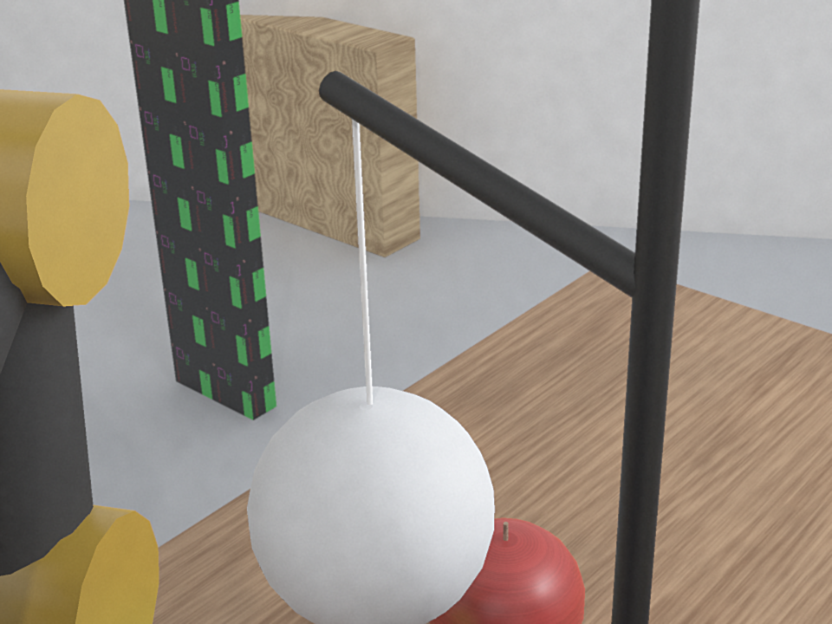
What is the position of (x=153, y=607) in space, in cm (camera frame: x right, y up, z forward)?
(-10.4, -11.8, 50.4)

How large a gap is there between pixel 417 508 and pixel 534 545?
0.34 m

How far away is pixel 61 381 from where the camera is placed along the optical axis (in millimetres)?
438

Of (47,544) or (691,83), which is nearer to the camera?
(691,83)

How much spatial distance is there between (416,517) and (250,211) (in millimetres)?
1805

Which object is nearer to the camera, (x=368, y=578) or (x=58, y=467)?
(x=368, y=578)

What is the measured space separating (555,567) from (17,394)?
1.013 feet

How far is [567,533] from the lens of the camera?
2.512ft

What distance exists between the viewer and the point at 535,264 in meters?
2.76

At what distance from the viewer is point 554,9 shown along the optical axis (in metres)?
2.71

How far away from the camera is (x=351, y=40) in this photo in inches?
104.27

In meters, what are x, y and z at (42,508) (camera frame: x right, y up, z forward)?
(-0.131, -0.069, 0.444)

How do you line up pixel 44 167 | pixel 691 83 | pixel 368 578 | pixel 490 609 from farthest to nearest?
pixel 490 609
pixel 44 167
pixel 368 578
pixel 691 83

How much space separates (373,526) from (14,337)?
0.553ft

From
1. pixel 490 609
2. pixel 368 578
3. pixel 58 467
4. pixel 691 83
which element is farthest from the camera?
pixel 490 609

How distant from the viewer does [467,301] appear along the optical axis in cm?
262.3

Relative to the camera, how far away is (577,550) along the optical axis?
0.75m

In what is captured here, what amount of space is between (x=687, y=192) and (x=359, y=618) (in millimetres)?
2624

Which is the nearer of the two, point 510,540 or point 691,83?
point 691,83

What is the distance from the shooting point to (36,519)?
1.456ft

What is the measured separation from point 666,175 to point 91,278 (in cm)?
25.3

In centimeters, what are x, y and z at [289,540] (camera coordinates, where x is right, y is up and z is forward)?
(-3.2, -5.7, 31.7)

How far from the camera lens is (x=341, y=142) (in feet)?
9.03
